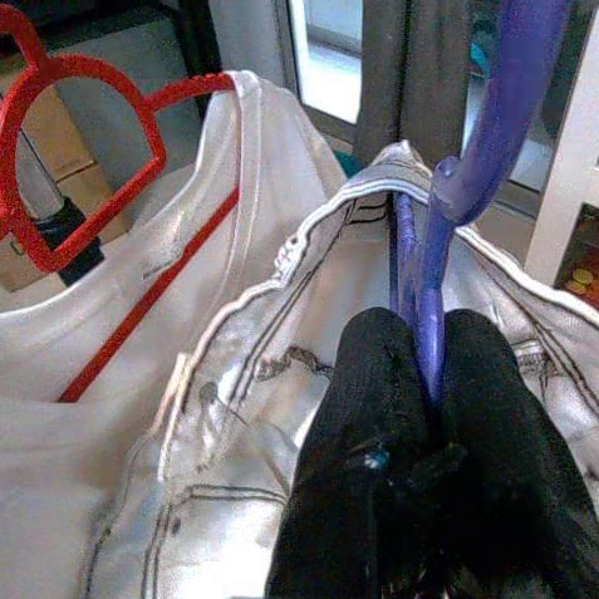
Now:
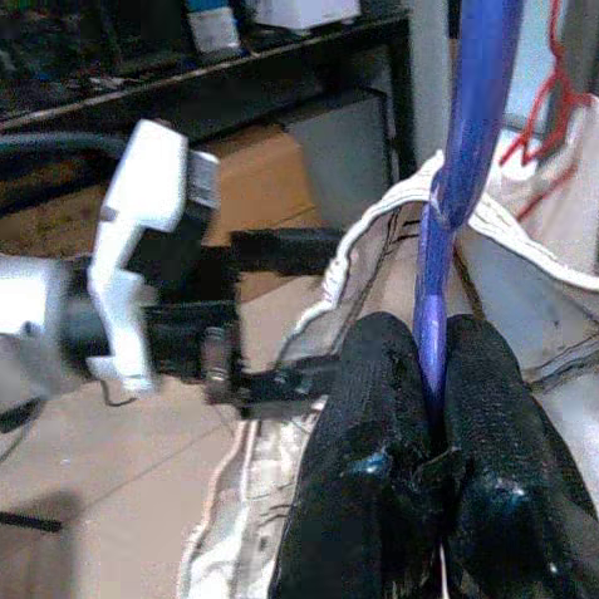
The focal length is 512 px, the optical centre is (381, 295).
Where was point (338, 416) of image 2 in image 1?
on the gripper
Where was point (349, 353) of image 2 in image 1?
on the gripper
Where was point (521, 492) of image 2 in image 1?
on the gripper
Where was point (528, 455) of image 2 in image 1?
on the gripper
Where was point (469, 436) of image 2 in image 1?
on the gripper
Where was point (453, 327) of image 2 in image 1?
on the gripper
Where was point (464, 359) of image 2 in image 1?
on the gripper
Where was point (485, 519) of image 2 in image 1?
on the gripper
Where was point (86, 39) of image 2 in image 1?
out of view
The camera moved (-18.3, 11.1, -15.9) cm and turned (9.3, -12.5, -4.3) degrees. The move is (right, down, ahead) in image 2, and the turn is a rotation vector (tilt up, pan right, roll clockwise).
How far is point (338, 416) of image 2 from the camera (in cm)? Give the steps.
Match in image 1: it moves with the camera, so can't triangulate
Depth by eye ≈ 6.7 cm
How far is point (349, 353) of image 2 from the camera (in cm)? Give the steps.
Match in image 1: it moves with the camera, so can't triangulate
Depth by eye ≈ 7.8 cm
